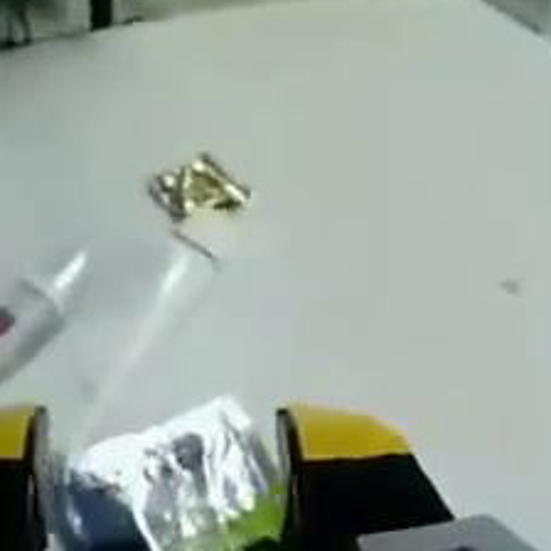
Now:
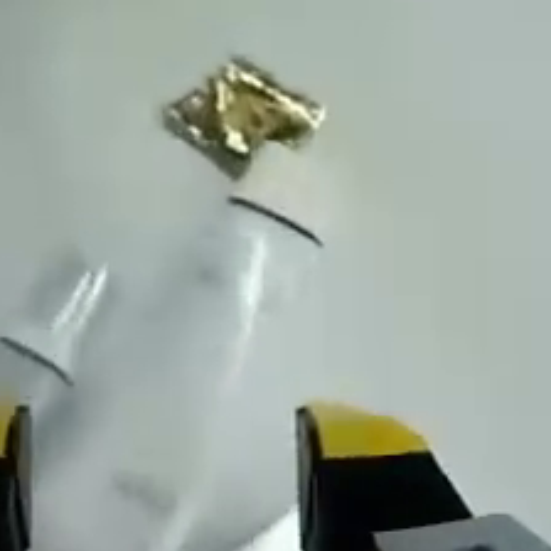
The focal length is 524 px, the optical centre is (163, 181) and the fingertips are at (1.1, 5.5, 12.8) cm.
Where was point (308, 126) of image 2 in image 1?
[241, 204]
